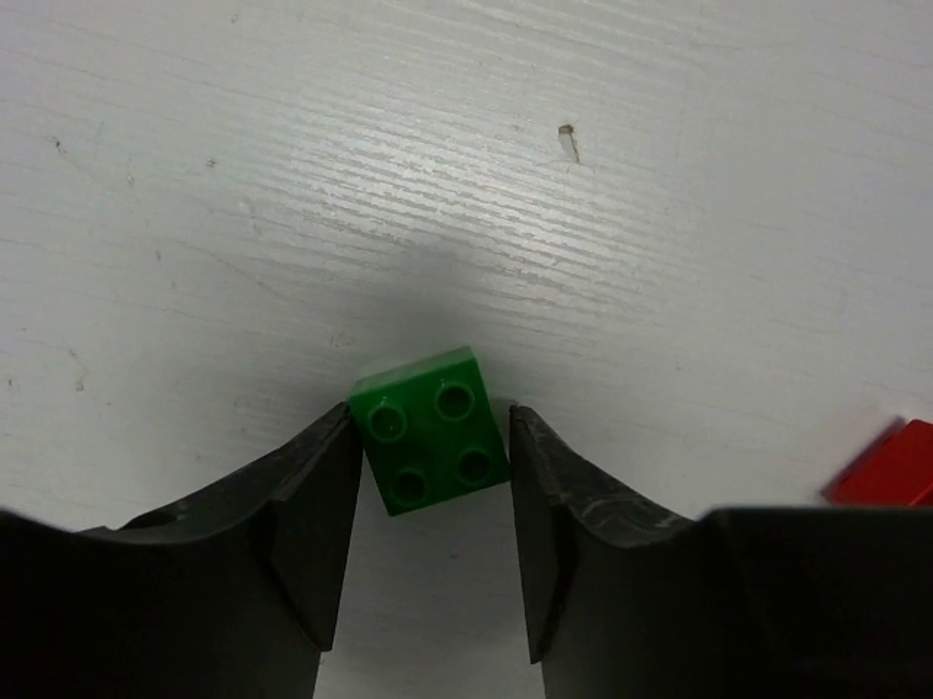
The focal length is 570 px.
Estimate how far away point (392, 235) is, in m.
0.14
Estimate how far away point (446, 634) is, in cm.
16.2
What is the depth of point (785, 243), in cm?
14.7
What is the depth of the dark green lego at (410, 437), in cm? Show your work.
Physical size ≈ 3.1 cm
Edges: (366, 451), (491, 412)
Apparent size = √((491 - 366)² + (451 - 412)²) = 131 px
Distance = focal length · physical size / apparent size = 570 · 3.1 / 131 = 13.5 cm
